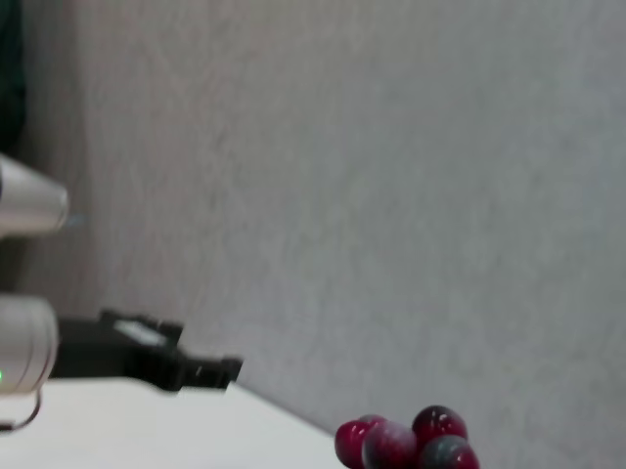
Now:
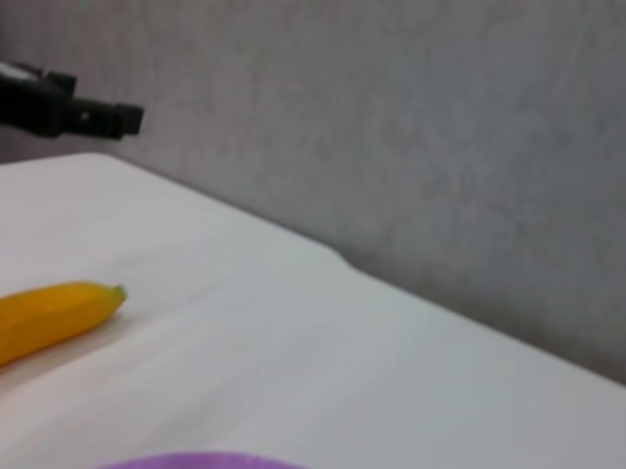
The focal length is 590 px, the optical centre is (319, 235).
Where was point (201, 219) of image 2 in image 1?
[265, 434]
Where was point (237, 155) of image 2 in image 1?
[300, 370]
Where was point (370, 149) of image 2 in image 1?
[431, 379]
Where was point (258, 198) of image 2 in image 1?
[318, 414]
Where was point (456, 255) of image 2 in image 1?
out of view
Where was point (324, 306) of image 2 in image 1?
out of view
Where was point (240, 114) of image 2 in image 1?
[306, 333]
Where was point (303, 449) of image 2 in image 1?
out of view
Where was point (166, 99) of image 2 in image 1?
[238, 312]
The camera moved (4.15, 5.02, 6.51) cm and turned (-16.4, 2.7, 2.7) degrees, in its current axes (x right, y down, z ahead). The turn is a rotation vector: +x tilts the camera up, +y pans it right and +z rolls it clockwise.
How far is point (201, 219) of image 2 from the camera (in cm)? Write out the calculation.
Same point in image 1: (265, 434)
Lens distortion: small
With the camera's turn undone = (265, 434) rotated by (16.4, -2.7, -2.7) degrees = (245, 261)
Parallax in x = 245 - 201 = 44 px
Pixels from centre = 245 - 319 = -74 px
Depth = (focal length × move right - pixels from centre × move ahead) / parallax = (590 × 4.15 - (-74) × 6.51) / 44 = (2448.5 - (-481.74)) / 44 = 2930.24 / 44 = 66.6 cm
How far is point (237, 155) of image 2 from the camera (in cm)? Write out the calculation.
Same point in image 1: (300, 370)
Lens distortion: small
With the camera's turn undone = (300, 370) rotated by (16.4, -2.7, -2.7) degrees = (275, 200)
Parallax in y = 200 - 155 = 45 px
Pixels from centre = 200 - 235 = -35 px
Depth = (focal length × move down - pixels from centre × move ahead) / parallax = (590 × 5.02 - (-35) × 6.51) / 45 = (2961.8 - (-227.85)) / 45 = 3189.65 / 45 = 70.9 cm
